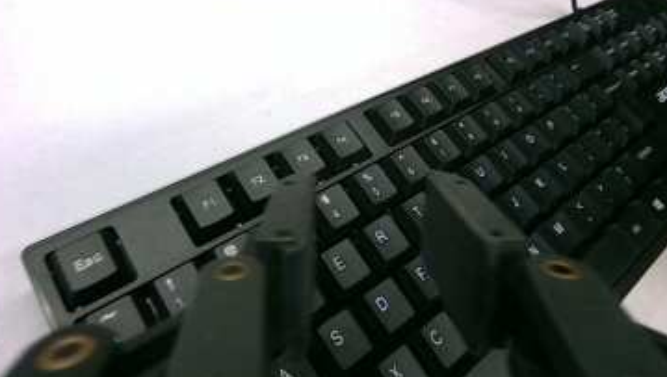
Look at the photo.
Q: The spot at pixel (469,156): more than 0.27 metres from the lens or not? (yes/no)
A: no
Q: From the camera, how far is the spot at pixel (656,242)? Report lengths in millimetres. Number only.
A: 180
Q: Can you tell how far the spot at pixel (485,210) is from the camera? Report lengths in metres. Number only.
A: 0.080
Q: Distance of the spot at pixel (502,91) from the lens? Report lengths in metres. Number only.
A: 0.198
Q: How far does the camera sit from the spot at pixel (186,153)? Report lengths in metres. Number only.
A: 0.161
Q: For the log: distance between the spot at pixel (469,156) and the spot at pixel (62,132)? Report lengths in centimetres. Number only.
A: 16.3
